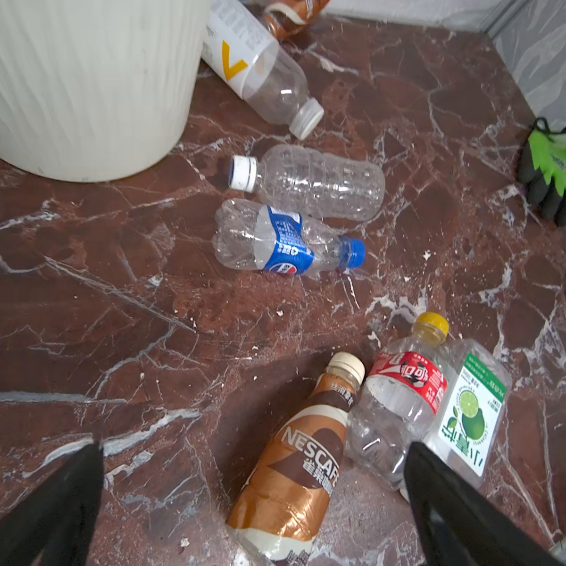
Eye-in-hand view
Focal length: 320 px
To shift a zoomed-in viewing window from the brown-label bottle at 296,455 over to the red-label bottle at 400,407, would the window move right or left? right
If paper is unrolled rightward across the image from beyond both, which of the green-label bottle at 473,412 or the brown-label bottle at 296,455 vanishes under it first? the brown-label bottle
